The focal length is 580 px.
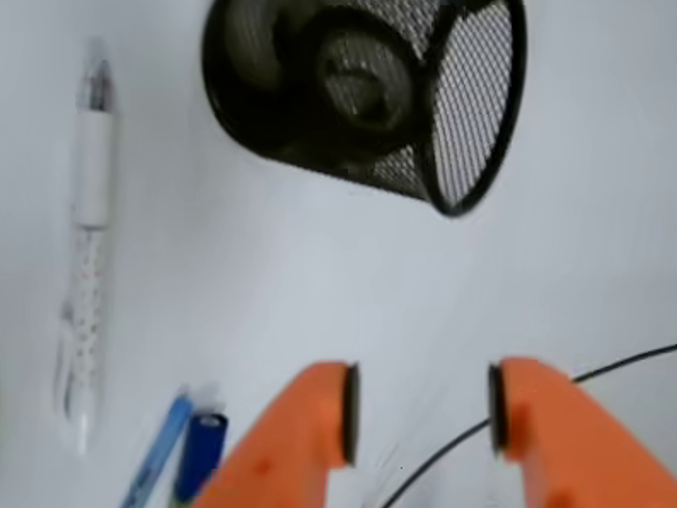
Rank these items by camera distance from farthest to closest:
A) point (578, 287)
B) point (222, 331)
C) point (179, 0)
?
point (578, 287)
point (222, 331)
point (179, 0)

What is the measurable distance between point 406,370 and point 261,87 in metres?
0.316

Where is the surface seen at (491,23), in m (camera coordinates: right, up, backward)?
(0.062, 0.095, -0.229)

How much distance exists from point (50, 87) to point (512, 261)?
0.532m

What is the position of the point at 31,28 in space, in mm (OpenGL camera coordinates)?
(-90, 67, -185)

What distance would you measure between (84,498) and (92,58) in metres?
0.168

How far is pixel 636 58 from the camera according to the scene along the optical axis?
497mm

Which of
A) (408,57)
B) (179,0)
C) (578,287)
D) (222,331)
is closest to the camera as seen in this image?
(408,57)

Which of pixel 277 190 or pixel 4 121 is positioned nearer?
pixel 4 121

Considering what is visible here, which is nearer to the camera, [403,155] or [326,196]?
[403,155]

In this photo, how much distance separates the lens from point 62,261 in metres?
0.213

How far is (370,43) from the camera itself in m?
0.200

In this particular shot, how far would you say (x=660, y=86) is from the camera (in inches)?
19.55

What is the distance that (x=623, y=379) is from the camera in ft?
2.042

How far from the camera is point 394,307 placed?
43.7cm

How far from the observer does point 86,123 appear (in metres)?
0.200

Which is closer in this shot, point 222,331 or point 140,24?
point 140,24

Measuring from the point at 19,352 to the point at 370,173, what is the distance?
133 mm

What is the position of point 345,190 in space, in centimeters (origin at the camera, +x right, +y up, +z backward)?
(0.4, 3.7, -34.1)

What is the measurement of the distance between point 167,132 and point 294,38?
0.196 feet

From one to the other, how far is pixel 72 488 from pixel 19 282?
9.0 cm

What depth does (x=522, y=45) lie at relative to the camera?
0.233 m

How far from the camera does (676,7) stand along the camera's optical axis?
1.529 feet
